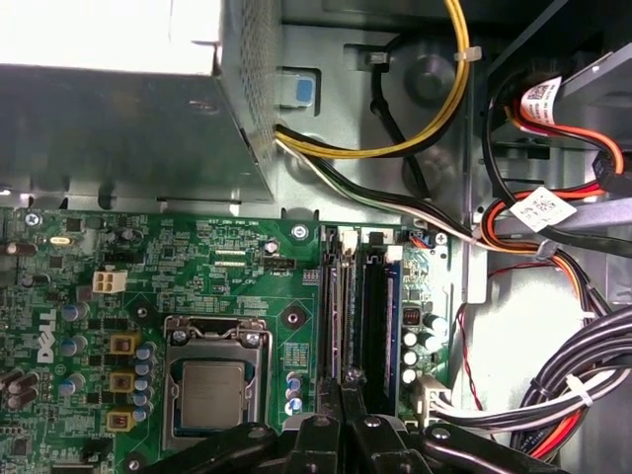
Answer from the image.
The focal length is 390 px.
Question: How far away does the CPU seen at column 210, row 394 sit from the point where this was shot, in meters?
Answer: ~0.189 meters.

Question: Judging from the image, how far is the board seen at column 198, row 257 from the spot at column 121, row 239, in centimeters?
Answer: ~3.9 centimeters.

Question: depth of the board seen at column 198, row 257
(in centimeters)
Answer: ~19.7 centimeters.

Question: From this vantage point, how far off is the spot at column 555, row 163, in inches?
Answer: ~8.3 inches.

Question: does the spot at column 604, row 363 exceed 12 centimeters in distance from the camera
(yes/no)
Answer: Yes.

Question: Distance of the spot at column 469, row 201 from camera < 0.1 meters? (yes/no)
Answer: No.

